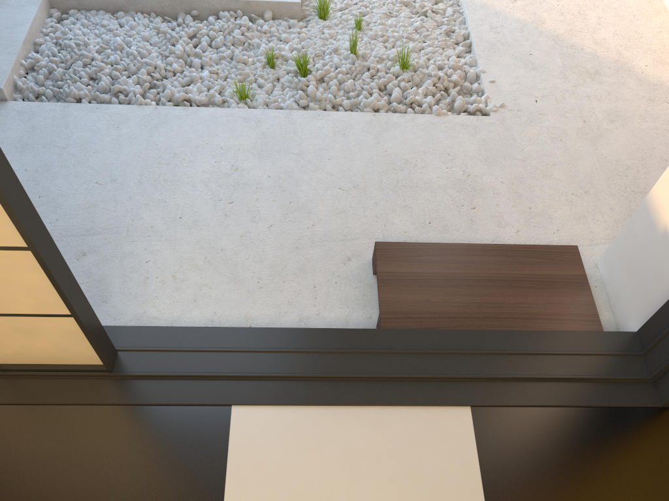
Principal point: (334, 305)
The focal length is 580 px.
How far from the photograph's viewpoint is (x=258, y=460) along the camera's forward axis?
59.1 inches

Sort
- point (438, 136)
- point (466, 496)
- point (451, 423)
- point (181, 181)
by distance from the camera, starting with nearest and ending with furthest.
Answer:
point (466, 496) < point (451, 423) < point (181, 181) < point (438, 136)

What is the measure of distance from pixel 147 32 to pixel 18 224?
6.59 feet

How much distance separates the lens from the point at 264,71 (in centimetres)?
261

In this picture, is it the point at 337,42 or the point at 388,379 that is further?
the point at 337,42

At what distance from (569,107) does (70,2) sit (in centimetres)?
237

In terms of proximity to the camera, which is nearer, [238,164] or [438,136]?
[238,164]

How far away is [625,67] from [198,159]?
2037mm

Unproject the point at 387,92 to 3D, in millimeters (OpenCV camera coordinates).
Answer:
(237, -947, 2565)

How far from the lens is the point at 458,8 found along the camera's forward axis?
9.74ft

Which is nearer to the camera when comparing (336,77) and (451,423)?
(451,423)

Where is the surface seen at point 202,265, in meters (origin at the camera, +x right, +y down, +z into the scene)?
(-0.45, -0.14, 1.99)

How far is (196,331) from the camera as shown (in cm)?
169

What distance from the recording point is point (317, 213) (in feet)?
7.02

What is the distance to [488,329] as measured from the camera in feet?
5.87

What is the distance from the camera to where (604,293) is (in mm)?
2011

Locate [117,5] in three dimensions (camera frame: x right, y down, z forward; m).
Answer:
(-1.04, -1.44, 2.76)

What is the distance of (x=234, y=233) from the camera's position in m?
2.07

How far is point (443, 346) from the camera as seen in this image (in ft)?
5.60

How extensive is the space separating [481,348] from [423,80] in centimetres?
146

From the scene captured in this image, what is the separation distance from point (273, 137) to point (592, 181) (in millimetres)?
1291

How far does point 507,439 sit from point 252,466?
689 mm

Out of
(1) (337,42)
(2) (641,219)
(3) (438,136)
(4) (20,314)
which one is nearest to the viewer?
(4) (20,314)
